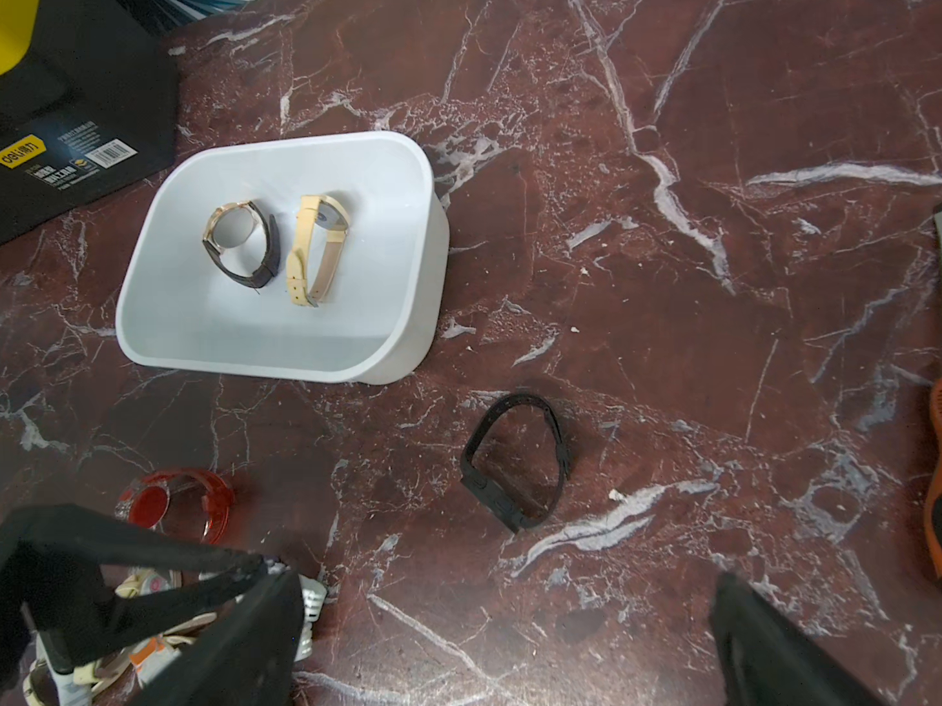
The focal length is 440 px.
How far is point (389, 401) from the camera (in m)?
0.317
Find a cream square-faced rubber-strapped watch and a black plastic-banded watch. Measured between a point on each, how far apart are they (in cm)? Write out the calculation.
Cream square-faced rubber-strapped watch: at (321, 211), depth ≈ 33.7 cm
Black plastic-banded watch: at (485, 488), depth ≈ 26.1 cm
Gap across the image ≈ 21.8 cm
Depth gap = 33.7 - 26.1 = 7.6 cm
Distance = sqrt(gap across the image^2 + depth gap^2) = sqrt(21.8^2 + 7.6^2) = 23.1 cm
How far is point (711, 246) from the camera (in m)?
0.284
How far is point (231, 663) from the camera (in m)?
0.073
